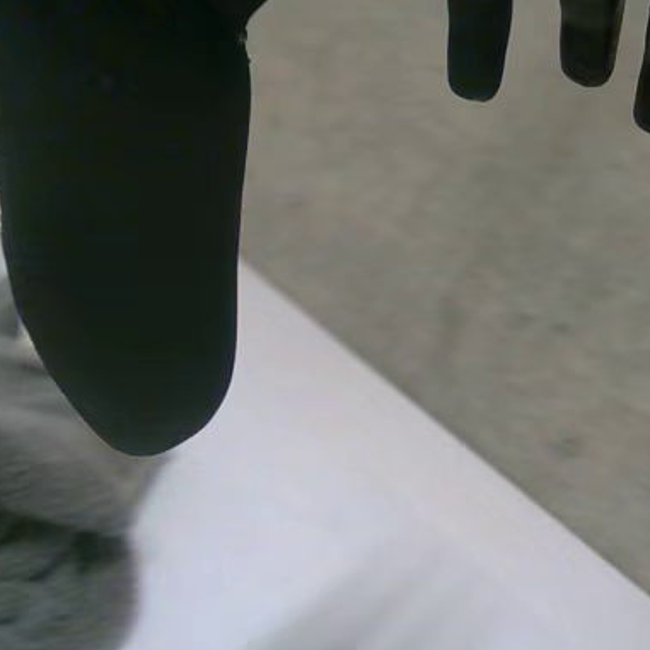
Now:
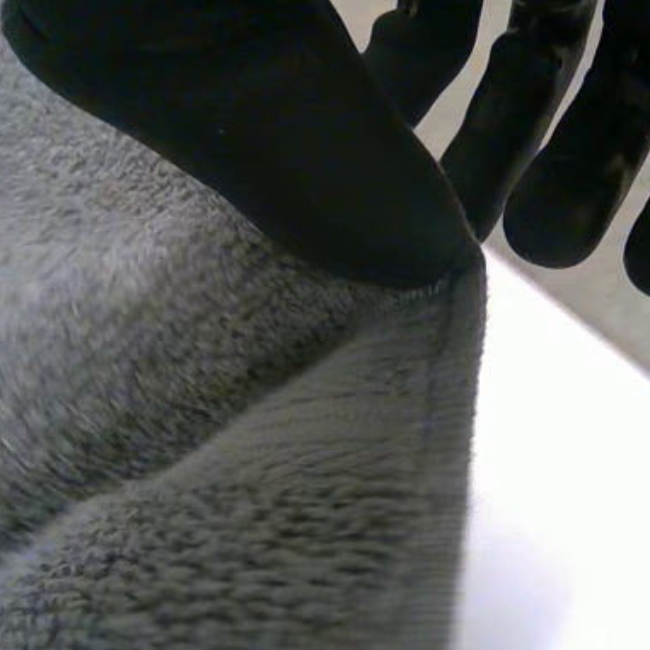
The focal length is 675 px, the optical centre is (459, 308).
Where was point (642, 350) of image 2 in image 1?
[514, 467]
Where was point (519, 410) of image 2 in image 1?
[414, 528]
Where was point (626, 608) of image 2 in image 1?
out of view
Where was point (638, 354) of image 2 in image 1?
[511, 470]
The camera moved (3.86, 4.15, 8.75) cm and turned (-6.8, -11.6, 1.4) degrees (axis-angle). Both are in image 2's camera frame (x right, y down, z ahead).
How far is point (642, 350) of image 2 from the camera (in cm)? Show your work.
Same point in image 1: (514, 467)
Lens distortion: small
With the camera's turn undone = (514, 467) rotated by (6.8, 11.6, -1.4) degrees = (656, 385)
Disparity in y = 385 - 350 = 35 px
Pixels from centre = 385 - 308 = 77 px
Depth = (focal length · move down - pixels from centre · move ahead) / disparity = (675 · 4.15 - 77 · 8.75) / 35 = (2801.25 - 673.75) / 35 = 2127.5 / 35 = 60.8 cm
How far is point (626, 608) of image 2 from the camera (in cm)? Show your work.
Same point in image 1: out of view, so can't triangulate
Depth ≈ 38.3 cm
